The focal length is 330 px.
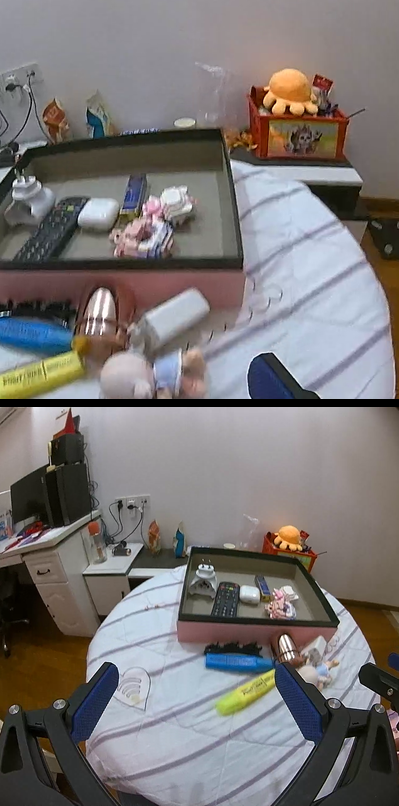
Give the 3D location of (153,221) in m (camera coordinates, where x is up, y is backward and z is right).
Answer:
(-0.021, -0.324, -0.046)

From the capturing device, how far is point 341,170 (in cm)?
104.4

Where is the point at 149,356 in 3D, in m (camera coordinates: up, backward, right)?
(-0.118, -0.224, -0.034)

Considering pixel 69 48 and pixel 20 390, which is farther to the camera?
pixel 69 48

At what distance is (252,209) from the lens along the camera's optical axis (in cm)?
37.2

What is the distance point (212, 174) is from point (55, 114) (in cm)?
93.1

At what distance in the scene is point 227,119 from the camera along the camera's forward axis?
4.048 ft

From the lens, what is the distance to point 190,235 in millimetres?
338

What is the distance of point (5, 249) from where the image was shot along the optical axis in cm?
33.2

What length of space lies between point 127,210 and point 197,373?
0.645 ft

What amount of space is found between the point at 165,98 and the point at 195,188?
87.6 cm

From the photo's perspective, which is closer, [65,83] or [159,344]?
[159,344]

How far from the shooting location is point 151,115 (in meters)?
1.237

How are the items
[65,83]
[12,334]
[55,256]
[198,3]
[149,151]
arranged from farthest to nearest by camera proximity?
[65,83] > [198,3] > [149,151] > [55,256] > [12,334]

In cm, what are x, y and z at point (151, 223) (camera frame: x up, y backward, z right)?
(-2.3, -32.2, -4.8)

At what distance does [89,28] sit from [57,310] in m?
1.085

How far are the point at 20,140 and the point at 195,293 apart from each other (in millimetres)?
1304

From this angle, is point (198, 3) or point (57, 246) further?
point (198, 3)

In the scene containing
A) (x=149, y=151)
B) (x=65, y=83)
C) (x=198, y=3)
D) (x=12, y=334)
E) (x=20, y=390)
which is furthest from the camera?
(x=65, y=83)

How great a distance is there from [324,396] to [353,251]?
0.164m

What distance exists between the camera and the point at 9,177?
0.374 metres

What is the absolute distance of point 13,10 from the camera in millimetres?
939

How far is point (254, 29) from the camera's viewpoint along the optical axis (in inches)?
41.49
